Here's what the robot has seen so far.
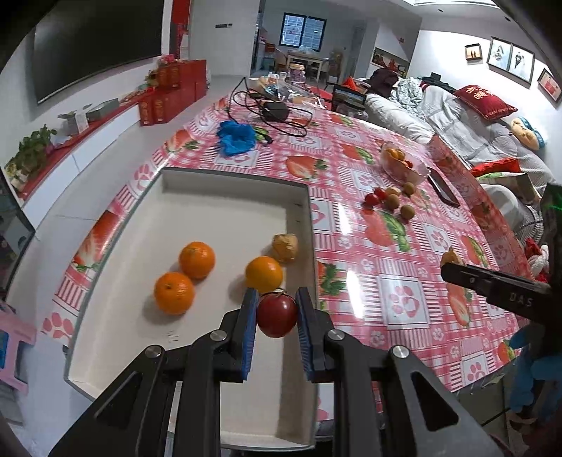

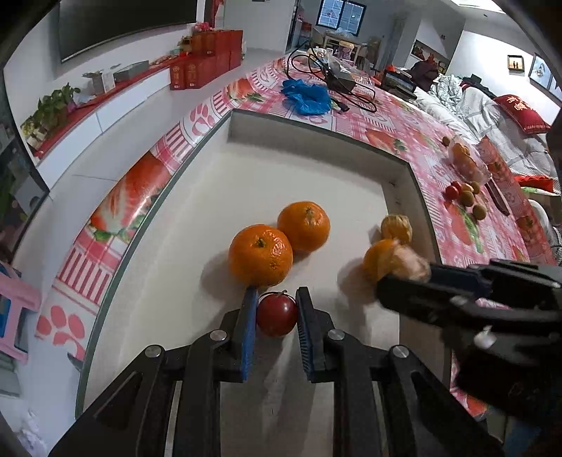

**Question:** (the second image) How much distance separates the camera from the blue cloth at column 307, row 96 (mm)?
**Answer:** It's 311 millimetres away.

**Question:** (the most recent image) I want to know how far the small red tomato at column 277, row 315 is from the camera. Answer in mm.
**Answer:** The small red tomato at column 277, row 315 sits about 105 millimetres away.

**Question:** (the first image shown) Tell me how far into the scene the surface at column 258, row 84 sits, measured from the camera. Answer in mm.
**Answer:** Somewhere near 949 millimetres.

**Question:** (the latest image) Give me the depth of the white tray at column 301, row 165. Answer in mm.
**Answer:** Around 212 millimetres.

